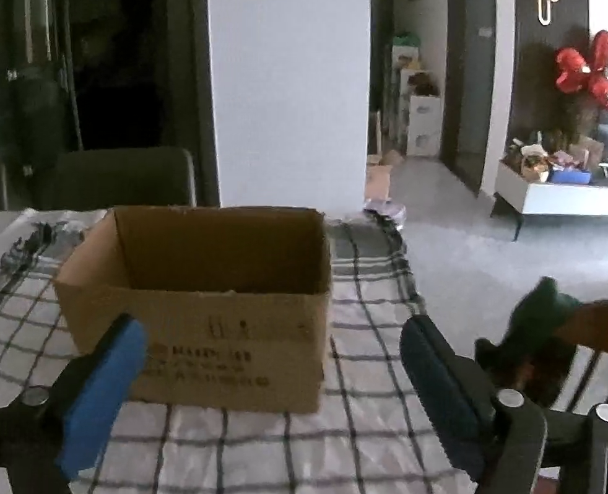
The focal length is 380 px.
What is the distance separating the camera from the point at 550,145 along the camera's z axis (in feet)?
6.754

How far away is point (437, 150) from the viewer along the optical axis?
11.396 ft

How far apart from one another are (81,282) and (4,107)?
72.72 inches

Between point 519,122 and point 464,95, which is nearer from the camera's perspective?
point 519,122

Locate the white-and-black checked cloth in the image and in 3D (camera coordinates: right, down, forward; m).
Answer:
(267,454), at (-0.029, 0.187, 0.307)

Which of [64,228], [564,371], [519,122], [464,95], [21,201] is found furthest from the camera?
[464,95]

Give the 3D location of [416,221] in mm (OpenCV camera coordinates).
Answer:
(720, -154, 2357)

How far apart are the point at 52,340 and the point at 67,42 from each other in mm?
1524

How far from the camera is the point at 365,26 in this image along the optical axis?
1.228 meters

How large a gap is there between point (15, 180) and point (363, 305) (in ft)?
6.589

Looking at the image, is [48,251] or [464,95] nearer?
[48,251]

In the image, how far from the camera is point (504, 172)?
7.150 feet

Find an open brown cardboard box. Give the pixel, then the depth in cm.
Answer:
(205,311), 27.4 cm

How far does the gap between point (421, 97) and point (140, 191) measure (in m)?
3.147

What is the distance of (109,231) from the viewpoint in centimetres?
38.0

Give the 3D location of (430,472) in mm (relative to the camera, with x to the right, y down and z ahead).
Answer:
(114, 200, 282)

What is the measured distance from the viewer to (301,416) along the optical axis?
345mm

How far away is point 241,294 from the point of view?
0.880 feet

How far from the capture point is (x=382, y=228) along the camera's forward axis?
2.180 feet
